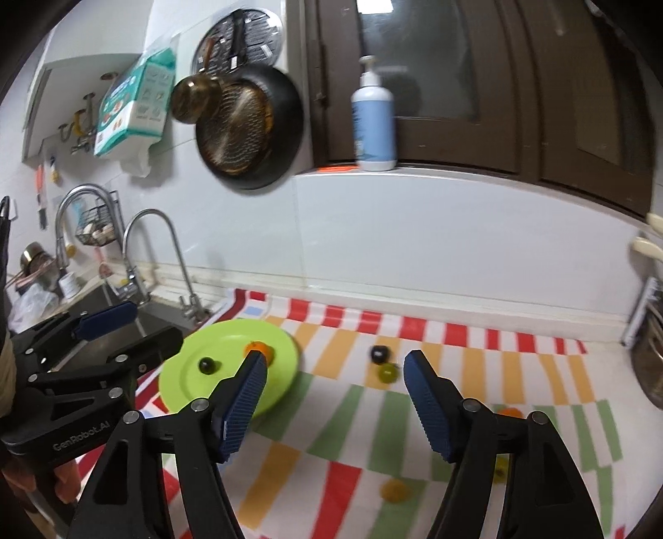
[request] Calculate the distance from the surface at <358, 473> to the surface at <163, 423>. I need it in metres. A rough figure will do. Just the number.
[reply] 0.23
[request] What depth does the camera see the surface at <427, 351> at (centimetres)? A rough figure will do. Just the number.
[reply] 37
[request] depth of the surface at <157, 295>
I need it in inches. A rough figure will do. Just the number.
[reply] 23
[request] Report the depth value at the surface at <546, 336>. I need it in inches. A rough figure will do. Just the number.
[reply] 13
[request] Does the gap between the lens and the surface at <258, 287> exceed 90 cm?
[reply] no
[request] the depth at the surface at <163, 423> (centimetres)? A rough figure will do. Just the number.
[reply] 6
